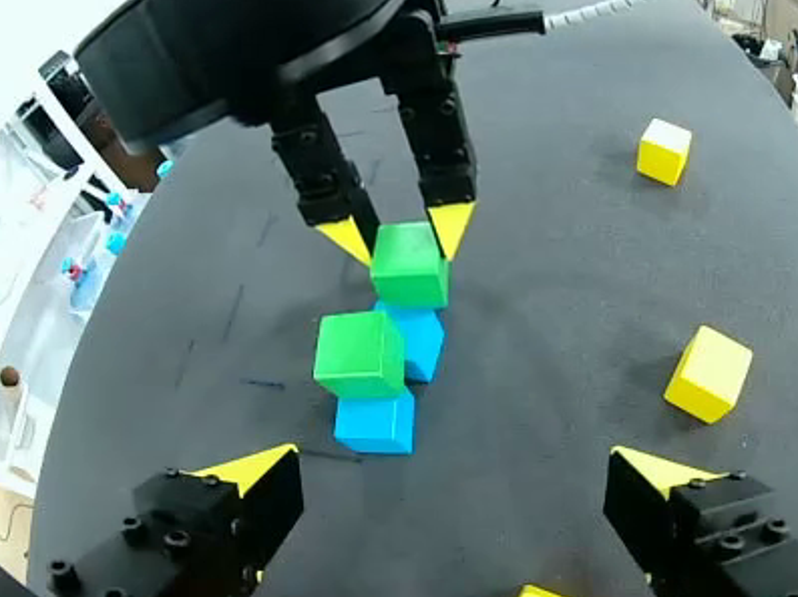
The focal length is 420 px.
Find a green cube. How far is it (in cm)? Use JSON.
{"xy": [358, 344], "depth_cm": 17.0}
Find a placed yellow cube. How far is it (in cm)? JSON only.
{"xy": [710, 370], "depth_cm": 16.1}
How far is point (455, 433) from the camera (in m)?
0.202
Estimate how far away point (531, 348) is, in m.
0.218
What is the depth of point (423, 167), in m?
0.154
